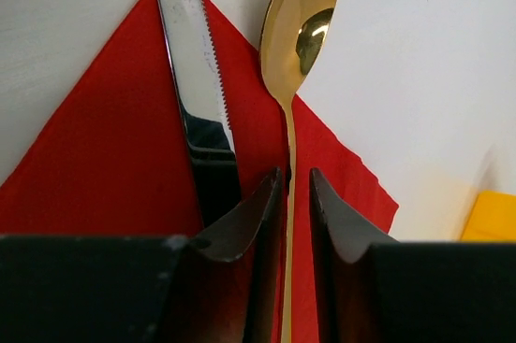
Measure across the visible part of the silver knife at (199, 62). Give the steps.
Physical span: about 1.6 cm
Edge pixels: (170, 68), (216, 59)
Span in pixels = sqrt((216 - 170)^2 + (68 - 59)^2) = 47 px
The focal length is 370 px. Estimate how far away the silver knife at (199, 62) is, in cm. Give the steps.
Depth = focal length * physical span / span in pixels = 370 * 1.6 / 47 = 12.6 cm
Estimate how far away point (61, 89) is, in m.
0.091
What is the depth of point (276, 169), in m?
0.146
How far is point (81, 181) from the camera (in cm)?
9.8
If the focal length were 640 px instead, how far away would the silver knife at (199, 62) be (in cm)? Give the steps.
Depth = focal length * physical span / span in pixels = 640 * 1.6 / 47 = 21.8 cm
